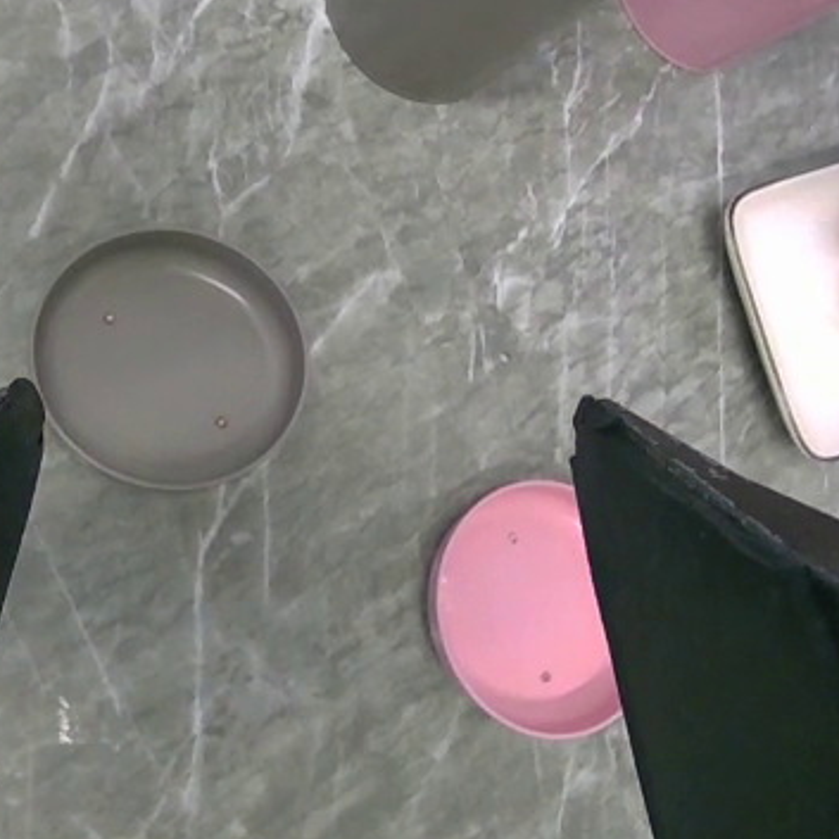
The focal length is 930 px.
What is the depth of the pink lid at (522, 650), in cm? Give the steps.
Real span: about 10.8 cm
Opposite edges: (488, 494), (542, 738)
Apparent span = sqrt((542 - 488)^2 + (738 - 494)^2) = 250 px
Depth = focal length * real span / apparent span = 930 * 10.8 / 250 = 40.2 cm
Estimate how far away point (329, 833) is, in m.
0.398
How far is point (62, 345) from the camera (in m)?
0.381
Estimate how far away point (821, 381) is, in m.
0.522
